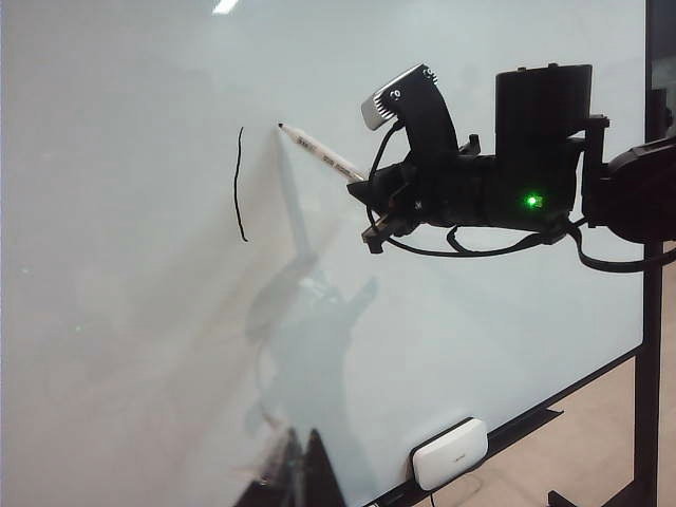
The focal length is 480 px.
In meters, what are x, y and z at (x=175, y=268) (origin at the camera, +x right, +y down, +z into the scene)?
(-0.176, 0.014, 0.493)

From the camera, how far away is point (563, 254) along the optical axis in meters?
0.780

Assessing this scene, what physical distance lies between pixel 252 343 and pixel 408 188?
0.266 m

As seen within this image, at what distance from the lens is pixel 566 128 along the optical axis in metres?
0.319

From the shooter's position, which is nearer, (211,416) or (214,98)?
(214,98)

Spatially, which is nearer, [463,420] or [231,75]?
[231,75]

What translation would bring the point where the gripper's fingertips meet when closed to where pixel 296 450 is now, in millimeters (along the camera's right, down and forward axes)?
(-54, 205, 503)

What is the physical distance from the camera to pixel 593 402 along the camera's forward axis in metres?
1.816

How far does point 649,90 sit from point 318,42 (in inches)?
23.70

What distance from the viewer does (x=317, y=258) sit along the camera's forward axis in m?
0.568

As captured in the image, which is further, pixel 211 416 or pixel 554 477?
pixel 554 477

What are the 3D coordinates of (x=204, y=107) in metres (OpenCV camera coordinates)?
(-0.142, -0.147, 0.479)

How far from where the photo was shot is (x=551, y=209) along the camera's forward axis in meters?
0.338

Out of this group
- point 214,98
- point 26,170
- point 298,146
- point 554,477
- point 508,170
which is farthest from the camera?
point 554,477

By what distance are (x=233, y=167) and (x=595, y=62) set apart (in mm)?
587

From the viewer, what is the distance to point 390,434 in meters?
0.668

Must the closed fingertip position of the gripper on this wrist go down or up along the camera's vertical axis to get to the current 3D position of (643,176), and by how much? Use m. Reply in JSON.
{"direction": "up", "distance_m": 0.086}

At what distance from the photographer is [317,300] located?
1.895 ft

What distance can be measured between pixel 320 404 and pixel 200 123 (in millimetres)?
361

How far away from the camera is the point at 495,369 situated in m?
0.750

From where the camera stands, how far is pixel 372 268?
60.8 centimetres

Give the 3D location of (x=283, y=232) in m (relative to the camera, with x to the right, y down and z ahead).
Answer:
(-0.072, -0.025, 0.543)

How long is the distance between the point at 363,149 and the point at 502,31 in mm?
261

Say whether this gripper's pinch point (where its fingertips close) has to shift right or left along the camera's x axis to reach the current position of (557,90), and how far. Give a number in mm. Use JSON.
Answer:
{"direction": "right", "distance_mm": 145}

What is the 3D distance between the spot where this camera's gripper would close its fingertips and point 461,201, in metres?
0.314

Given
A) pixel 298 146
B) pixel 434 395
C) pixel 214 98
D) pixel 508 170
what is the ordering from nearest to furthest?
pixel 508 170
pixel 214 98
pixel 298 146
pixel 434 395

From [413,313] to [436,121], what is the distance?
32.4 cm
